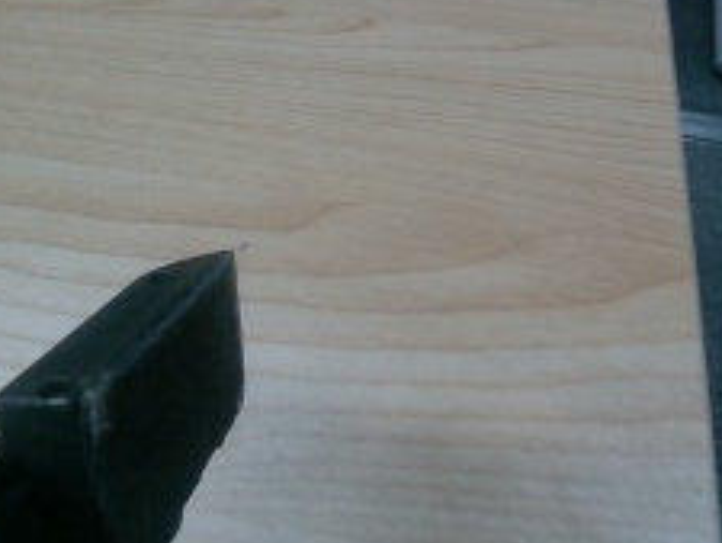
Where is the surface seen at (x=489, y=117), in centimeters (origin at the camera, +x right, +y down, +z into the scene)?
(4.0, -4.8, 21.4)

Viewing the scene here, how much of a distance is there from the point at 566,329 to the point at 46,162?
0.15 m

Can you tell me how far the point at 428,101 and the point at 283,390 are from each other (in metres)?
0.11

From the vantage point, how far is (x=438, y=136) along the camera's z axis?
0.682 ft

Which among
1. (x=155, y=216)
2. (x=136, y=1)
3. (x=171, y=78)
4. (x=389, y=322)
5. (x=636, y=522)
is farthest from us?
(x=136, y=1)

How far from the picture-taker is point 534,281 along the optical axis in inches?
6.59

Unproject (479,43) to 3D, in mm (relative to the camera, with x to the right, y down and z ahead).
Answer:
(43, -81, 244)

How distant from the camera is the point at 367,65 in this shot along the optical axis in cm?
23.5

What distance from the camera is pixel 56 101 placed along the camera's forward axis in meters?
0.23

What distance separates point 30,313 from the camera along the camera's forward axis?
0.17 m

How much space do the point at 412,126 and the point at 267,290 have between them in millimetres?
74

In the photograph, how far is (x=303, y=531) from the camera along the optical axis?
13.0cm

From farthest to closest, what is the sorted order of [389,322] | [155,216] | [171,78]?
1. [171,78]
2. [155,216]
3. [389,322]

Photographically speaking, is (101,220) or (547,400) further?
(101,220)

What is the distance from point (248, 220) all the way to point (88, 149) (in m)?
0.06

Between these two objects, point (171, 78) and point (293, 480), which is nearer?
point (293, 480)

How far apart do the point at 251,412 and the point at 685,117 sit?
1240 millimetres

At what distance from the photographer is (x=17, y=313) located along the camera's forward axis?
6.63 inches

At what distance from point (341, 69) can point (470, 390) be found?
13.0cm

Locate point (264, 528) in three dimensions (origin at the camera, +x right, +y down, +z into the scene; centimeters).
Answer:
(-1.7, 4.7, 13.1)

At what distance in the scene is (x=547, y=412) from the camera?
0.14 m

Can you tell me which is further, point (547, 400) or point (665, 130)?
point (665, 130)

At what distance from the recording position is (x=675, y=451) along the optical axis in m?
0.14
